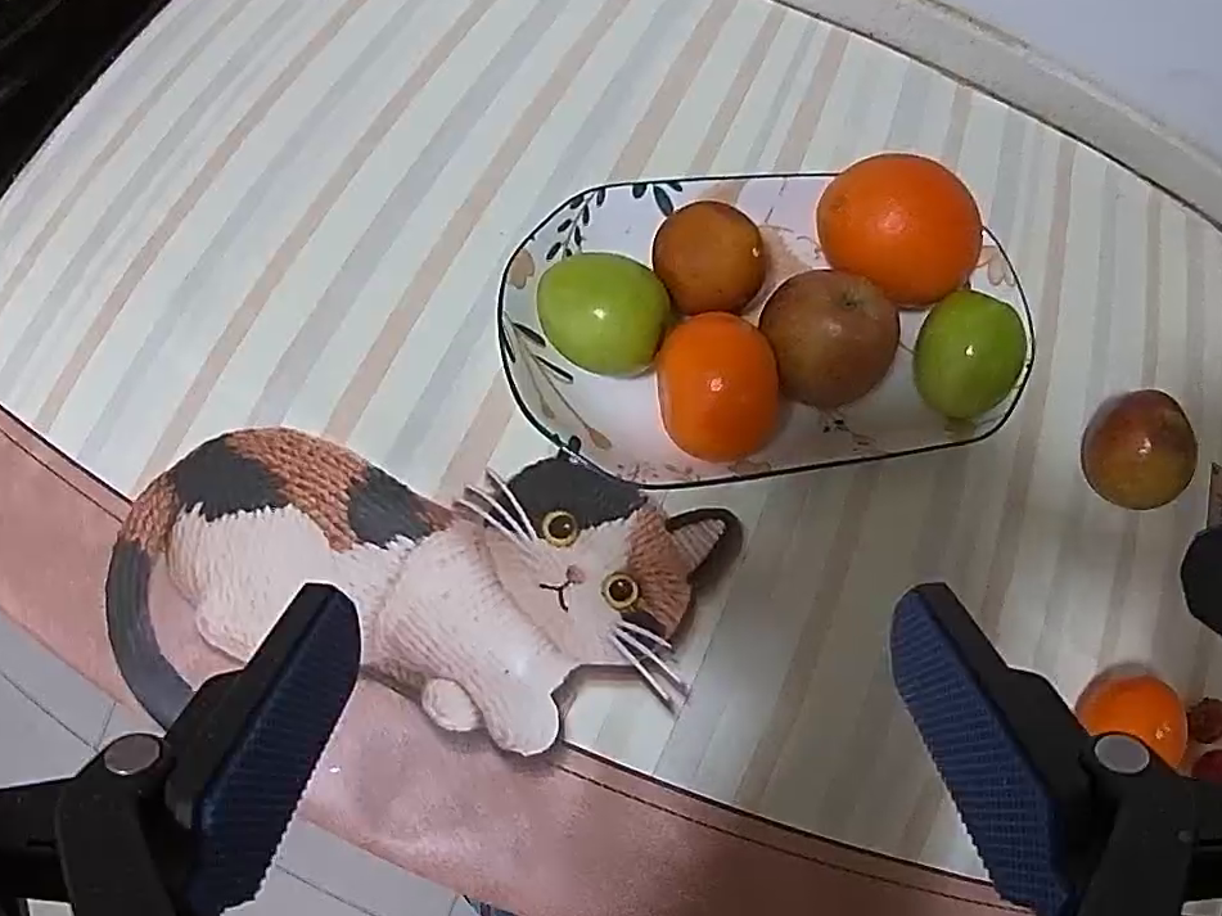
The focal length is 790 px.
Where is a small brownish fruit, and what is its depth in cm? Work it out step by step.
Location: (833, 329)
Edge pixels: (810, 271), (858, 399)
Apparent size = sqrt((858 - 810)^2 + (399 - 271)^2) = 137 px
True size: about 6.1 cm
Depth = focal length * true size / apparent size = 790 * 6.1 / 137 = 35.2 cm
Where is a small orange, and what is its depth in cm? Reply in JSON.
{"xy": [897, 219], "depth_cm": 34.3}
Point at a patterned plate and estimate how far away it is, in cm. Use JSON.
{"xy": [604, 422], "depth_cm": 35.9}
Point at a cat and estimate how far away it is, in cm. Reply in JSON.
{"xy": [554, 572], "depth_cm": 34.0}
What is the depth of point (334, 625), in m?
0.106
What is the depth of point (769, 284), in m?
0.400
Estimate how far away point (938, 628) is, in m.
0.100
